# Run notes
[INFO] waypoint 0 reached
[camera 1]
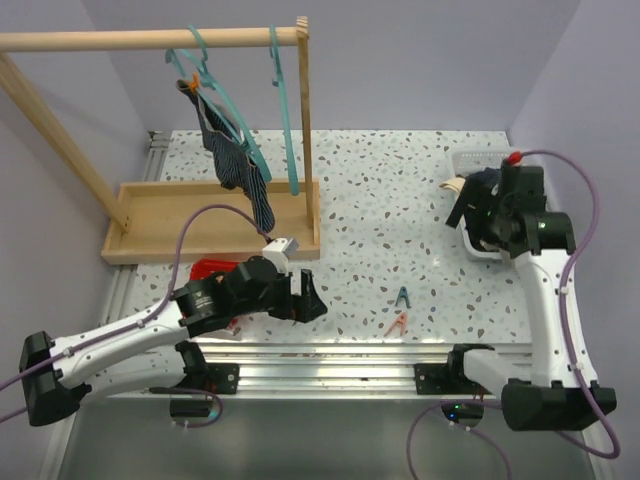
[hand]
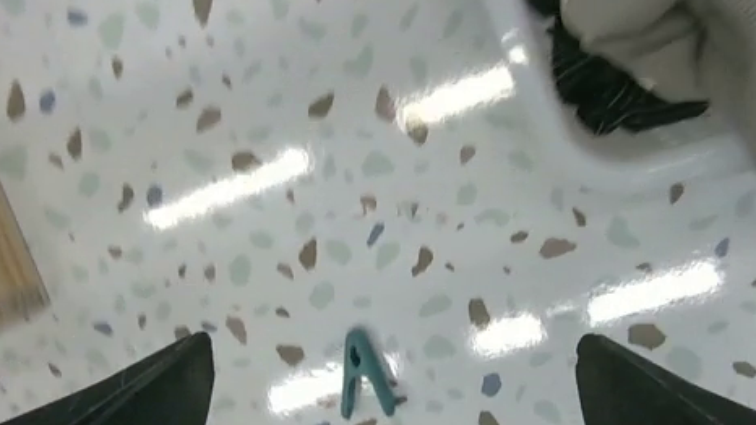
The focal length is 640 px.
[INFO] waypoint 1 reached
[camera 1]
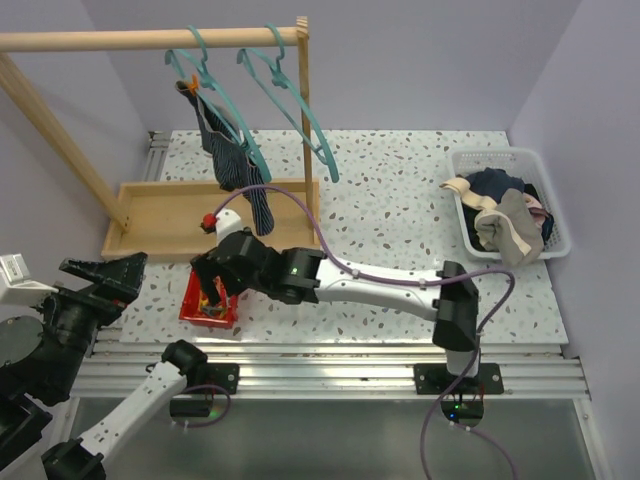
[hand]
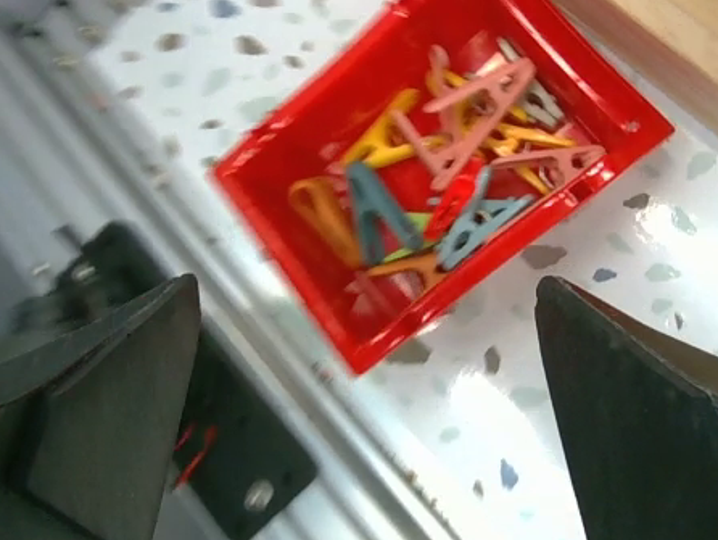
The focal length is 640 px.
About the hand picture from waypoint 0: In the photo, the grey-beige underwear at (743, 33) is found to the right of the gripper.
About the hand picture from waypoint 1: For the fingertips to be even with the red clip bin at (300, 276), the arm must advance eight centimetres.
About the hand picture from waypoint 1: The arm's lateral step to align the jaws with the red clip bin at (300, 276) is three centimetres to the left.
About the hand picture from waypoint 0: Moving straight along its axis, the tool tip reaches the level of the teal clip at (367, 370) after thirteen centimetres.
